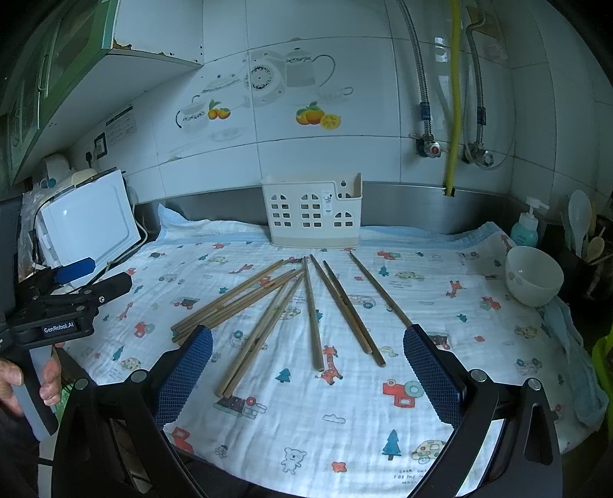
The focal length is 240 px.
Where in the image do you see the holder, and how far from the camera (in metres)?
(312,212), 0.446 metres

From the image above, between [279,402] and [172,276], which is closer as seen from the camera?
[279,402]

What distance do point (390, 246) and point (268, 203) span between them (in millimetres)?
264

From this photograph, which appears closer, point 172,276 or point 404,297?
point 404,297

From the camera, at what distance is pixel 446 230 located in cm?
50.5

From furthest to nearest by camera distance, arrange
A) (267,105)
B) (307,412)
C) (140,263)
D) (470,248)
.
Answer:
(140,263) > (267,105) > (470,248) > (307,412)

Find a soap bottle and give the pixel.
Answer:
[525,225]

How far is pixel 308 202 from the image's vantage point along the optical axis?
0.435 meters

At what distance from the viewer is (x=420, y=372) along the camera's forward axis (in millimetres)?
85

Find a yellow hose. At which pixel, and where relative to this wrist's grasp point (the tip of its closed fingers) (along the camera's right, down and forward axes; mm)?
(456, 95), offset (310, -378, 193)

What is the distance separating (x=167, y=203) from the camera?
24.08 inches

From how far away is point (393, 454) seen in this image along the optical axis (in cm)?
14.7

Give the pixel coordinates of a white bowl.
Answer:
[535, 275]

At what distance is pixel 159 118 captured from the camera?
1.595 ft

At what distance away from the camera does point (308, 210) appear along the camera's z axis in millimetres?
445

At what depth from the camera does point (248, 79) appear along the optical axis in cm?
42.0

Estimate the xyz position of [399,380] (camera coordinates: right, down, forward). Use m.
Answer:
(0.102, 0.131, 0.218)

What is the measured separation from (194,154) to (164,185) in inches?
6.07

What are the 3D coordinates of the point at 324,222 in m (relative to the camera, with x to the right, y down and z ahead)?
(0.037, -0.074, 0.455)

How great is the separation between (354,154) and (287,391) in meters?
0.476

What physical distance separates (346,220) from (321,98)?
11.09 inches

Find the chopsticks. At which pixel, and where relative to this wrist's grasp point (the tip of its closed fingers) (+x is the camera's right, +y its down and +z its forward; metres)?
(312, 310), offset (0.009, 0.034, 0.194)
